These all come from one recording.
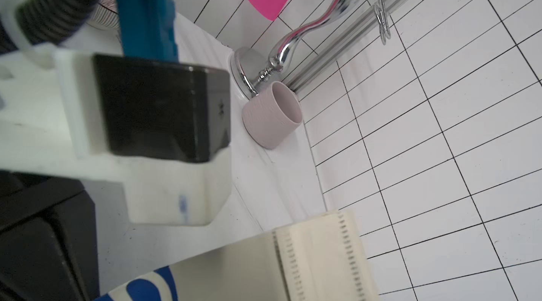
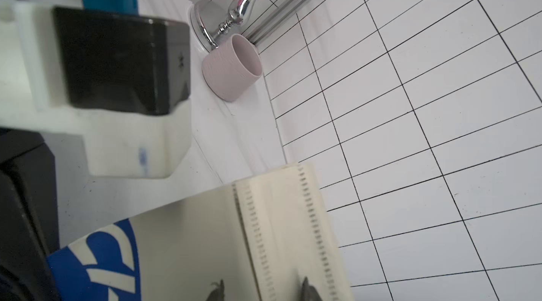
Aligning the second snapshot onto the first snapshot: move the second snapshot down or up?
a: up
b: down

b

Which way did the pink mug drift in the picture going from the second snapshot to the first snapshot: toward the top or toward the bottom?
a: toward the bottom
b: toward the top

a

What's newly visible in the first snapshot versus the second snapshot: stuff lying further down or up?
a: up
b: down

a

